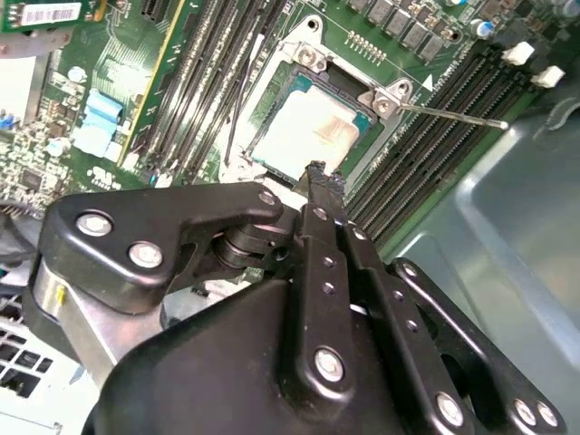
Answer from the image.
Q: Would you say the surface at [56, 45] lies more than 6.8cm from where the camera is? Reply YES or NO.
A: YES
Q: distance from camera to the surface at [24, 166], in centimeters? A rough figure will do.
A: about 22cm
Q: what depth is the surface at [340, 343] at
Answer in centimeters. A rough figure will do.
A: about 7cm
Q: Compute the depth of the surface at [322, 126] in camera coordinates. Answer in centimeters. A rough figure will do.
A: about 19cm
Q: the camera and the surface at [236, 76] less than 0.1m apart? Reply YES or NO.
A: NO
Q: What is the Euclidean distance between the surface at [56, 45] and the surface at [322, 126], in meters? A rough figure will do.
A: about 0.12m
